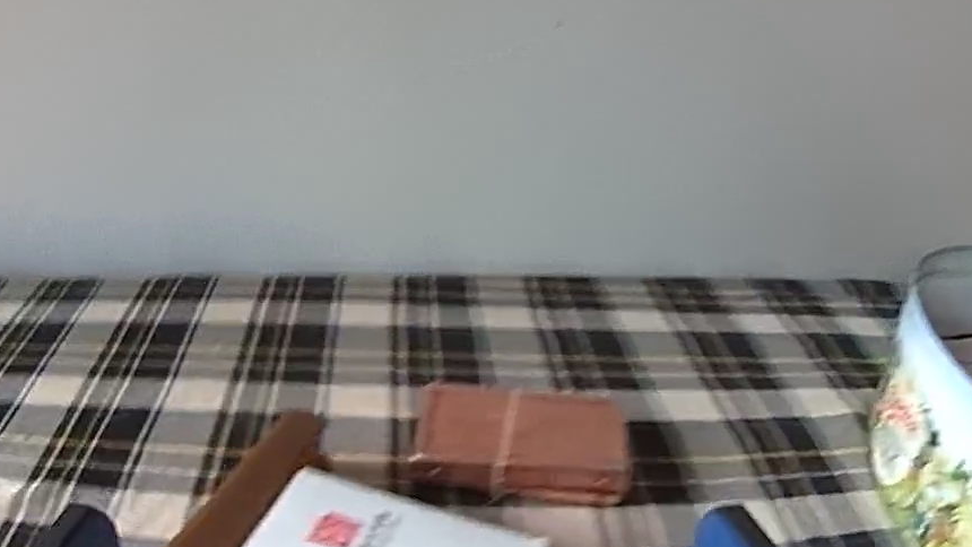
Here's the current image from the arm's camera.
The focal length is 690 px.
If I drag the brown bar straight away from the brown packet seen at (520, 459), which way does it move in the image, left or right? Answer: left
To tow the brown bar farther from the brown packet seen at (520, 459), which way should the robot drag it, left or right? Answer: left
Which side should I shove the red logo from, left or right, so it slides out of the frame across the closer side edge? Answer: right
